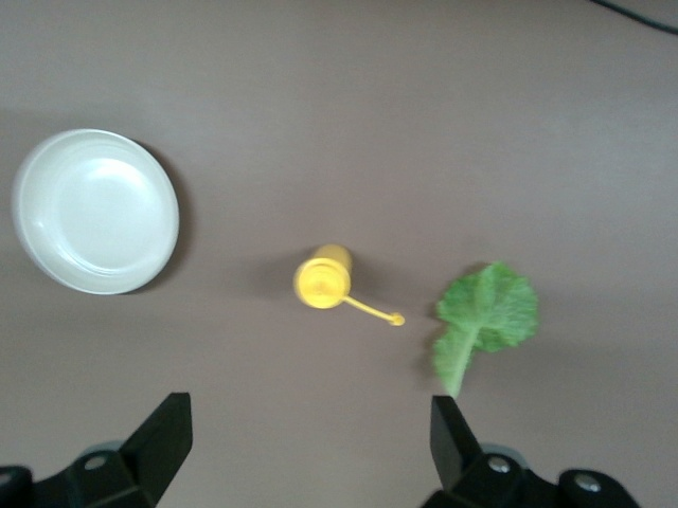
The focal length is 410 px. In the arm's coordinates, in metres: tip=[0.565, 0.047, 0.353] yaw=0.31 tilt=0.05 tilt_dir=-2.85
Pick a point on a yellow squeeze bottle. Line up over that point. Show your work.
Yellow squeeze bottle: at (323, 277)
Going straight down, the gripper lands at: (339, 296)
Error right in the image ≈ -0.013 m
Error up in the image ≈ 0.018 m
Image right, in the arm's axes = (cos(yaw), sin(yaw)) = (cos(0.31), sin(0.31)) = (0.952, 0.305)
Image up, in the arm's axes = (-sin(yaw), cos(yaw)) = (-0.305, 0.952)
Move = error right × image right + error up × image up = -0.013 × (0.952, 0.305) + 0.018 × (-0.305, 0.952) = (-0.018, 0.013) m
New position = tip + move = (0.565, 0.047) + (-0.018, 0.013) = (0.547, 0.060) m
Distance to move = √((-0.018)² + 0.013²) = 0.022 m
Lined up already (within 0.02 m)? 0.022 ≥ 0.02, so no
